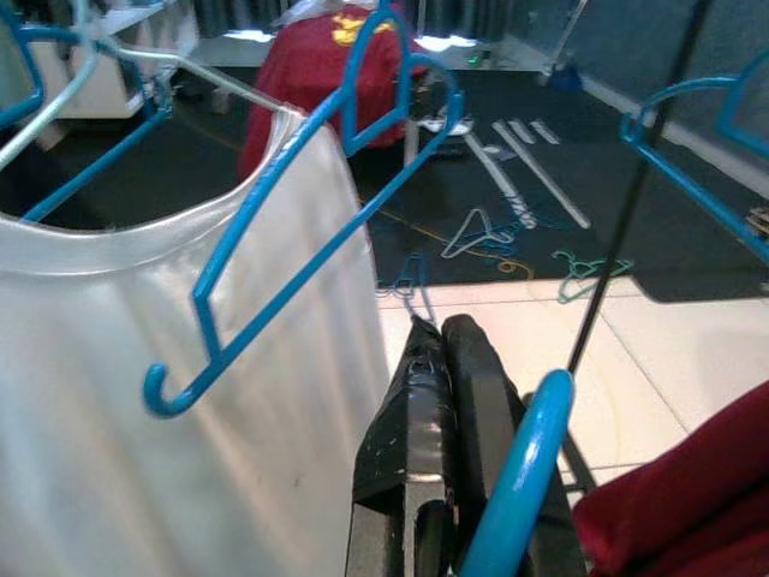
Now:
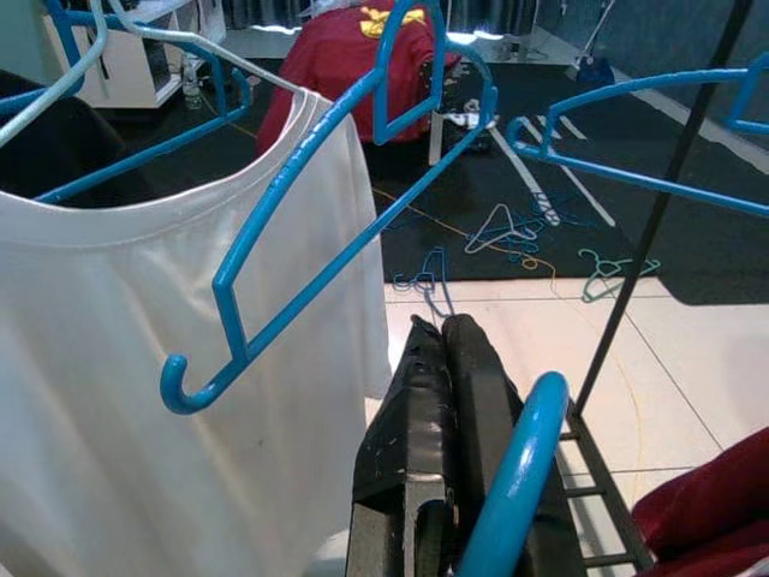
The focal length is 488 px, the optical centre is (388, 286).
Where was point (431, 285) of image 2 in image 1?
[410, 291]
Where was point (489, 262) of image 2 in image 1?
[466, 266]
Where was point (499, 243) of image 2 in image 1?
[475, 247]
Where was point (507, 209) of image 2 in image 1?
[483, 214]
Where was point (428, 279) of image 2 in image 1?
[406, 285]
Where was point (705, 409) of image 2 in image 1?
[679, 404]
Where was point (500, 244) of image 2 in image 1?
[477, 248]
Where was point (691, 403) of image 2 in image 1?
[665, 398]
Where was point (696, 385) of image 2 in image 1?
[669, 381]
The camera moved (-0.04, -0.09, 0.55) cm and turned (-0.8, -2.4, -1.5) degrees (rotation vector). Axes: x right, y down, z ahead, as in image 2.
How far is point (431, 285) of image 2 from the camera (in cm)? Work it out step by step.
Same point in image 1: (410, 291)
Lens distortion: small
With the camera's turn undone = (410, 291) rotated by (0.8, 2.4, 1.5) degrees = (430, 285)
Disparity in x = 430 - 431 = -1 px, too small to triangulate
Depth by eye ≈ 131.6 cm
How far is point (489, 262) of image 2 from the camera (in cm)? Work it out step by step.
Same point in image 1: (466, 266)
Lens distortion: small
With the camera's turn undone = (466, 266) rotated by (0.8, 2.4, 1.5) degrees = (488, 261)
Disparity in x = 488 - 489 = -1 px, too small to triangulate
Depth by eye ≈ 139.4 cm
